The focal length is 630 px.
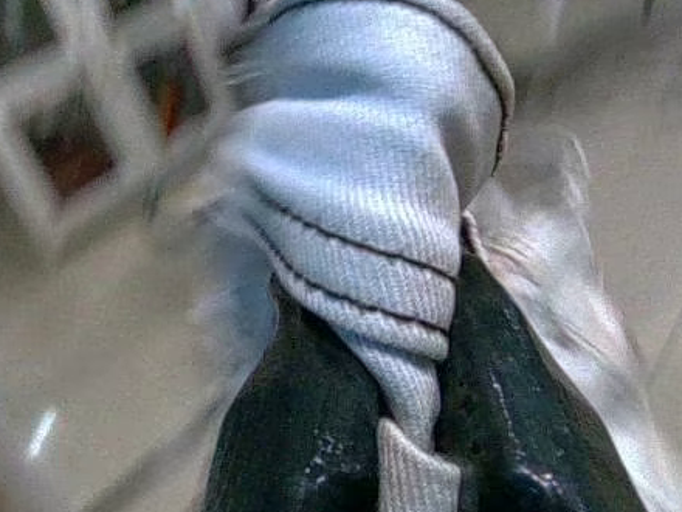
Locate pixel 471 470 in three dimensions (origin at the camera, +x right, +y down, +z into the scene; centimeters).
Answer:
(1.2, 2.0, 6.0)

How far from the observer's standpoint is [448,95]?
70 millimetres

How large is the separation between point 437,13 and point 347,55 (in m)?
0.01

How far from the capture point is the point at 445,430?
6.4cm

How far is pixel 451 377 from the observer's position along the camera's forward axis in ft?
0.21

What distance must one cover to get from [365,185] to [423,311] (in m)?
0.01

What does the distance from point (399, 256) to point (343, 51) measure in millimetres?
26

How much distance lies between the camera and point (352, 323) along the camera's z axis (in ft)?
0.21

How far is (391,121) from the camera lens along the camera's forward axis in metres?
0.07

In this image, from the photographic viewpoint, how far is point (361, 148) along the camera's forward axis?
68 mm

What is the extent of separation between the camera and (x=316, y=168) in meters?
0.07

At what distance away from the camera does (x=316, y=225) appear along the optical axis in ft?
0.23

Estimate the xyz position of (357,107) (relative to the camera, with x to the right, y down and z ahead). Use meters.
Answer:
(0.002, -0.017, 0.070)

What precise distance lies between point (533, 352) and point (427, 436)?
1.4cm

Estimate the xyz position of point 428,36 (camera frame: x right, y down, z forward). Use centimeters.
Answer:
(1.0, -2.6, 7.2)

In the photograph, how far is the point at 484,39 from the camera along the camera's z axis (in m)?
0.07

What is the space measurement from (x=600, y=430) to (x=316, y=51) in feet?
0.17
